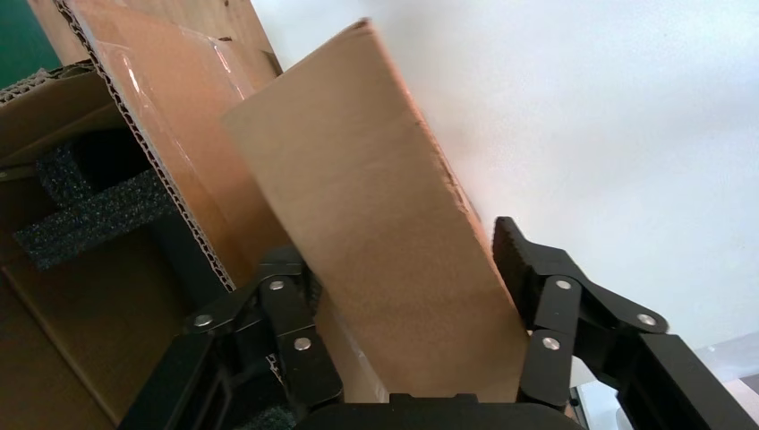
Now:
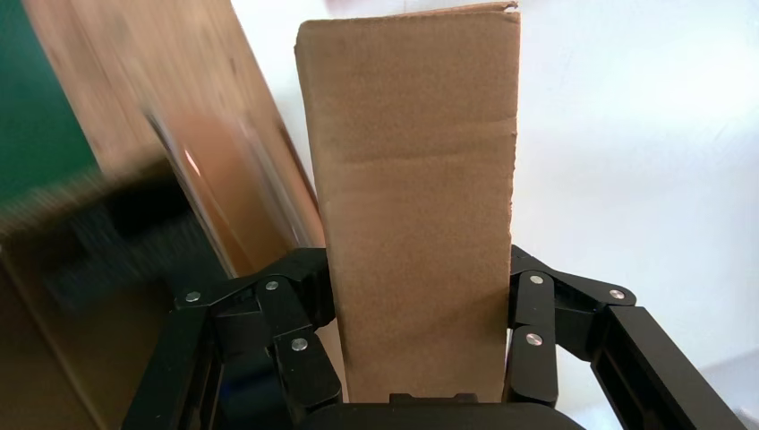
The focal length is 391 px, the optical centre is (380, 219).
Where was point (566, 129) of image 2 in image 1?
[612, 44]
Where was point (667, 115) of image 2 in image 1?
[746, 19]
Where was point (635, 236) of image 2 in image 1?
[688, 176]
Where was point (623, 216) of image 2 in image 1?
[675, 152]
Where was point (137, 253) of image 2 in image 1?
[111, 206]
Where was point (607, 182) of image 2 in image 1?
[658, 110]
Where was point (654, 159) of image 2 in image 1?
[721, 79]
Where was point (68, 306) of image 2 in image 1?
[44, 266]
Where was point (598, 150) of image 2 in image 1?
[650, 71]
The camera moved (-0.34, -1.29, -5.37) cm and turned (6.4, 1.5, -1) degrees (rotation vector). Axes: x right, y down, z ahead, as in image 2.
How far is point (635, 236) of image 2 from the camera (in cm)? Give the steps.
In image 1: (688, 176)
Lens distortion: small
Corrected for the turn = (688, 176) rotated by (-6.4, -1.5, 1) degrees = (671, 225)
Parallax in x = 671 - 635 = 36 px
Pixels from centre = 671 - 380 = 291 px
Depth = (focal length * move right - pixels from centre * move ahead) / parallax = (391 * (-0.34) - 291 * (-5.37)) / 36 = (-132.94 - (-1562.67)) / 36 = 1429.73 / 36 = 39.7 cm
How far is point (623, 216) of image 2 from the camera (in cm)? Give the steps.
In image 1: (675, 152)
Lens distortion: small
Corrected for the turn = (675, 152) rotated by (-6.4, -1.5, 1) degrees = (657, 202)
Parallax in x = 657 - 623 = 34 px
Pixels from centre = 657 - 380 = 277 px
Depth = (focal length * move right - pixels from centre * move ahead) / parallax = (391 * (-0.34) - 277 * (-5.37)) / 34 = (-132.94 - (-1487.49)) / 34 = 1354.55 / 34 = 39.8 cm
